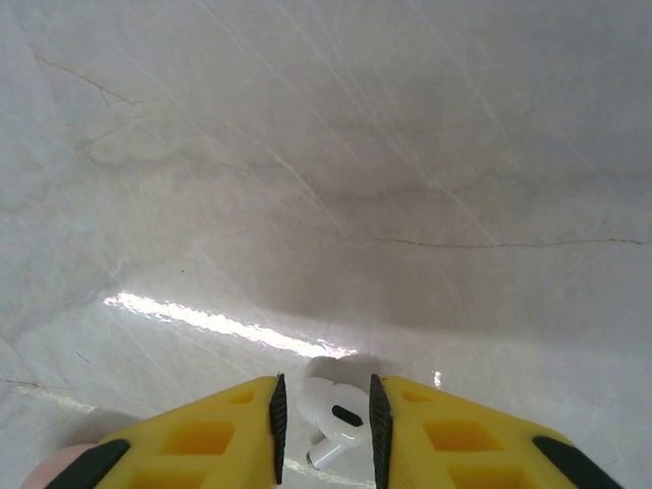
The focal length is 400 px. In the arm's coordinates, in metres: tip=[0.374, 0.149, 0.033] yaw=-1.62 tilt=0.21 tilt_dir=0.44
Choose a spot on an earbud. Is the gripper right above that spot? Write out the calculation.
Earbud: pixel (333, 406)
Where the gripper would land: (334, 348)
Gap right in the image ≈ 0.001 m
Gap up in the image ≈ -0.015 m
Image right, in the arm's axes = (cos(yaw), sin(yaw)) = (cos(-1.62), sin(-1.62)) = (-0.049, -0.999)
Image up, in the arm's axes = (-sin(yaw), cos(yaw)) = (0.999, -0.049)
Move = gap right × image right + gap up × image up = 0.001 × (-0.049, -0.999) + (-0.015) × (0.999, -0.049) = (-0.015, 0.000) m
Goal = tip + move = (0.374, 0.149) + (-0.015, 0.000) = (0.359, 0.149) m
Distance to move = √((-0.015)² + 0.000²) = 0.015 m
Lined up (within 0.02 m)? 0.015 < 0.02, so yes
